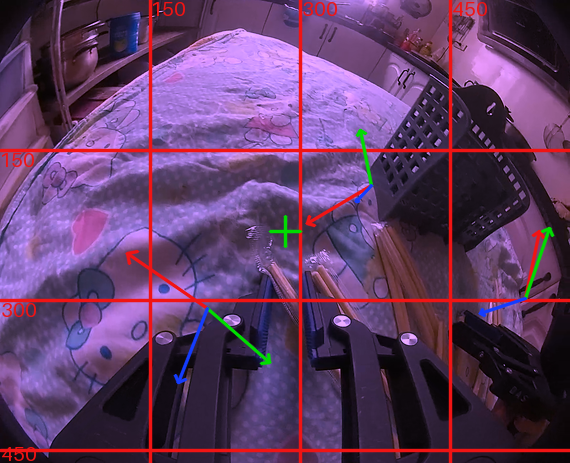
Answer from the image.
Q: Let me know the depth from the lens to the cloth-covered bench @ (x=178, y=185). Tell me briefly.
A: 129 millimeters.
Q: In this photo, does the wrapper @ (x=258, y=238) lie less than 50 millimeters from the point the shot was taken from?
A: no
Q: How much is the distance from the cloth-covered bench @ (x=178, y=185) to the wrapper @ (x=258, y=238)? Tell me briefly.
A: Roughly 63 millimeters.
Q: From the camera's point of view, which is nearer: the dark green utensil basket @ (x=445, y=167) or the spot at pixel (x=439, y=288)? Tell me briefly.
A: The dark green utensil basket @ (x=445, y=167) is the nearer one.
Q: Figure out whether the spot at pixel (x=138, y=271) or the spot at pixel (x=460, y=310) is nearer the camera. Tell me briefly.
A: The spot at pixel (x=138, y=271).
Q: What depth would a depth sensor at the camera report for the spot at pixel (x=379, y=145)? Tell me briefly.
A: It's about 253 millimeters away.
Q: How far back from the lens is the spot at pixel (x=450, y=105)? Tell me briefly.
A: Around 107 millimeters.
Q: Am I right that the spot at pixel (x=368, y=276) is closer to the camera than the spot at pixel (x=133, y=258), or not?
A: no
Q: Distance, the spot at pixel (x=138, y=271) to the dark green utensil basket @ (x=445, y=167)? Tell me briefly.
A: I get 208 millimeters.
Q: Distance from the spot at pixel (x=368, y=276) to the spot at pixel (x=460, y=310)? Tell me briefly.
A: Best guess: 135 millimeters.
